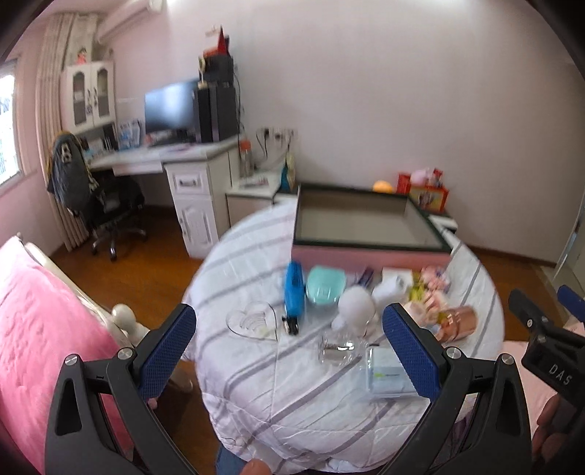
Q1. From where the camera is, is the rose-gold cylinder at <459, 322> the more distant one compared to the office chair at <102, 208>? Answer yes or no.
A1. no

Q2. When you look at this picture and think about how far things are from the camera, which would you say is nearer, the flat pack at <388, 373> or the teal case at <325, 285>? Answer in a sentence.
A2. Pretty sure it's the flat pack.

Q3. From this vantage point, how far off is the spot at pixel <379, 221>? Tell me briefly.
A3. Somewhere near 49 cm.

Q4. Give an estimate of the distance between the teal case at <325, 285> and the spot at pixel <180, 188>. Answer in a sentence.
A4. The distance is about 117 cm.

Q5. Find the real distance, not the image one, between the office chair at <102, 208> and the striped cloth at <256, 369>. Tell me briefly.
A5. ~172 cm

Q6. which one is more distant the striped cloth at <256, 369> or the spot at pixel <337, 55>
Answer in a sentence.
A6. That would be the spot at pixel <337, 55>.

